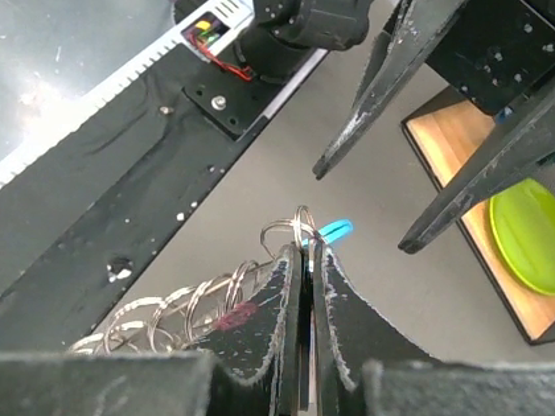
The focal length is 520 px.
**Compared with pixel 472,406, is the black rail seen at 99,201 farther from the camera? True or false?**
true

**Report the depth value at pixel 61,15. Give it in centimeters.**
46.0

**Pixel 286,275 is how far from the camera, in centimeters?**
12.4

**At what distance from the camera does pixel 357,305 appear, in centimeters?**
10.4

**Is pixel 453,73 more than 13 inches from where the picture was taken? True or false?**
false

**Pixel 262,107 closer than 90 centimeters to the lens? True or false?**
true

